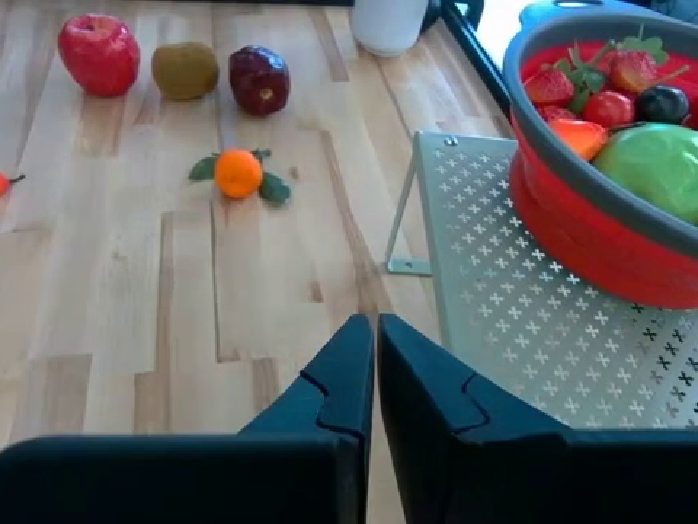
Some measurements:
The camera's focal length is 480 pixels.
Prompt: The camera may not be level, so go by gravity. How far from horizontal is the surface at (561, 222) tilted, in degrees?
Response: 65

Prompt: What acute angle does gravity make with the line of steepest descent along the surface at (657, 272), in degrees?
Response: 29

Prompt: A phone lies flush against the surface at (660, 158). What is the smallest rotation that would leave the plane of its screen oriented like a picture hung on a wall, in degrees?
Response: 63

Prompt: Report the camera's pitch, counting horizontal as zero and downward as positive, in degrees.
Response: 52

